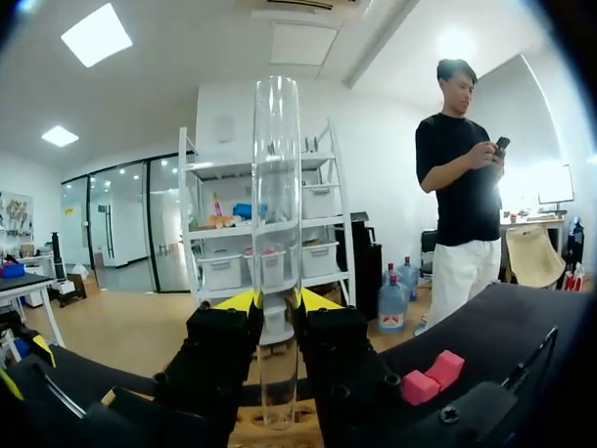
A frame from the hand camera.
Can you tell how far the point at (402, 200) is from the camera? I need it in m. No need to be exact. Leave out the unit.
2.1
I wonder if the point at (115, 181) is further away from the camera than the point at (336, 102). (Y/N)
Y
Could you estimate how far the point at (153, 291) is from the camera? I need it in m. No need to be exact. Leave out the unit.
2.8
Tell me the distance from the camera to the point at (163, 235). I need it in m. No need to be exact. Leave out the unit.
2.9
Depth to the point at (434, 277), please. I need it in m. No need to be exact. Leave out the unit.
0.8
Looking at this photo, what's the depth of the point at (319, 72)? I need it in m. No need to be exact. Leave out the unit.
1.8
